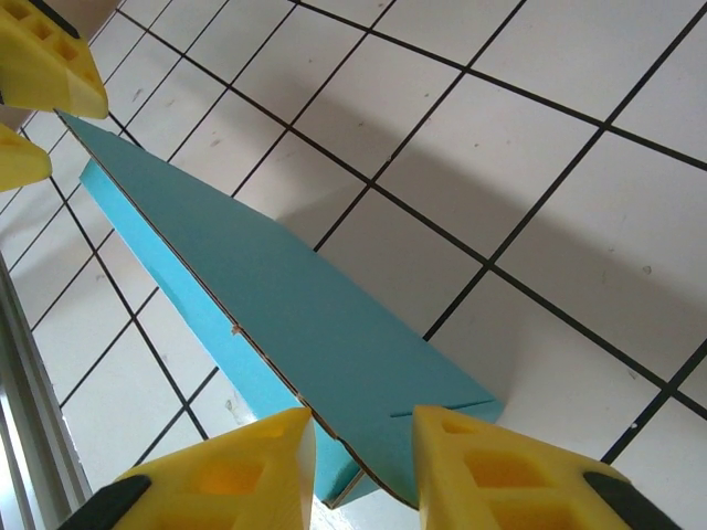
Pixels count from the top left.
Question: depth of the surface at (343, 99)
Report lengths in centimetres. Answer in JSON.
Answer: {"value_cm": 33.4}

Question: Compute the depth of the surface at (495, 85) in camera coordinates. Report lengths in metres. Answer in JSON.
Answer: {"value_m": 0.279}

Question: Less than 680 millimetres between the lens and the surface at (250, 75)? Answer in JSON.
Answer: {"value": true}

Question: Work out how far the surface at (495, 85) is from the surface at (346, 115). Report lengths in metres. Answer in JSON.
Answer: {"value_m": 0.108}

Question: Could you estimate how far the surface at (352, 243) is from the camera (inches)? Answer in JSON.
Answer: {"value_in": 11.3}

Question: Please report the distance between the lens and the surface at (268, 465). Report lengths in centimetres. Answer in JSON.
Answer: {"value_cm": 6.8}

